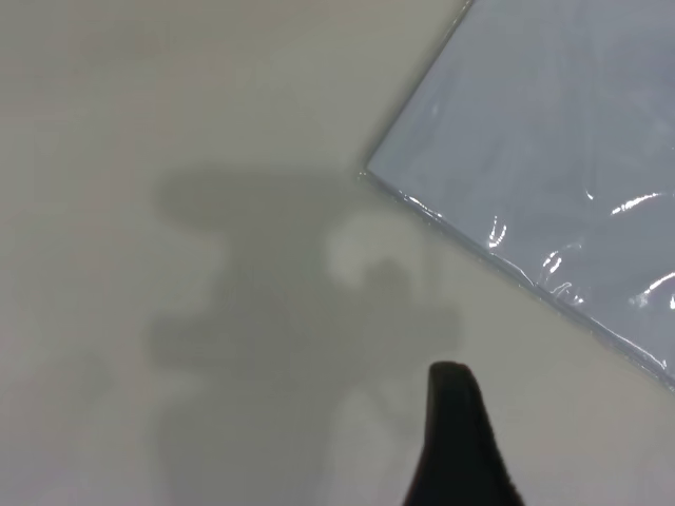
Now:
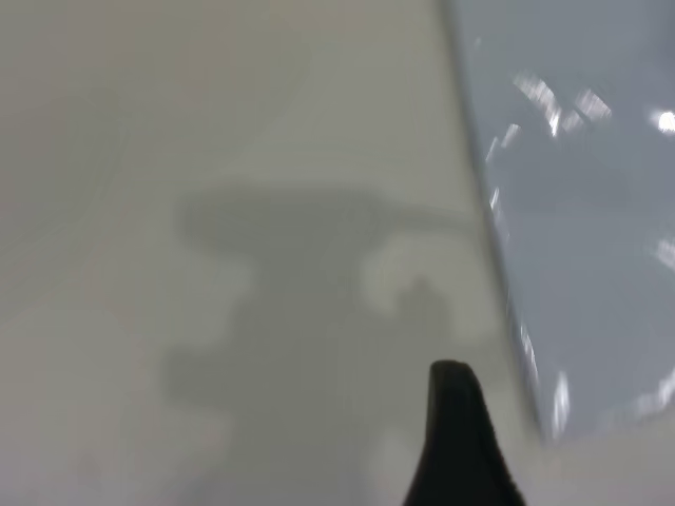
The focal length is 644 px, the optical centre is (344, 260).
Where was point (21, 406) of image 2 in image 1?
[53, 265]
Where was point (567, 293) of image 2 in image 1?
[553, 336]
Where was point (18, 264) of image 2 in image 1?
[97, 141]
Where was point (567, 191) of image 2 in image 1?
[583, 250]
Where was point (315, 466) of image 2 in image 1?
[288, 408]
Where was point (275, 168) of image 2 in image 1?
[346, 141]
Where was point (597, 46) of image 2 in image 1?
[649, 138]
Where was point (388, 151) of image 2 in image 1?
[446, 161]
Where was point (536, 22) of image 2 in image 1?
[606, 99]
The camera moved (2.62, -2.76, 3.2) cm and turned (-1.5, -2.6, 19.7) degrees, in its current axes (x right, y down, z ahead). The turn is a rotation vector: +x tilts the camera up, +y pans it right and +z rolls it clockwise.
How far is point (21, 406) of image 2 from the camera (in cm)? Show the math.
Same point in image 1: (53, 265)
Lens distortion: small
Without the rotation = (53, 265) rotated by (1.5, 2.6, -19.7) degrees = (103, 339)
Disparity in x = 103 - 21 = 82 px
Pixels from centre = 103 - 344 = -241 px
Depth = (focal length * move right - pixels from centre * move ahead) / disparity = (644 * 2.62 - (-241) * 3.2) / 82 = (1687.28 - (-771.2)) / 82 = 2458.48 / 82 = 30.0 cm
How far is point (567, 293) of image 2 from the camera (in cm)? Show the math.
Same point in image 1: (553, 336)
Lens distortion: small
Without the rotation = (553, 336) rotated by (1.5, 2.6, -19.7) degrees = (596, 239)
Disparity in y = 239 - 293 = -54 px
Pixels from centre = 239 - 260 = -21 px
Depth = (focal length * move down - pixels from centre * move ahead) / disparity = (644 * (-2.76) - (-21) * 3.2) / (-54) = (-1777.44 - (-67.2)) / (-54) = -1710.24 / (-54) = 31.7 cm
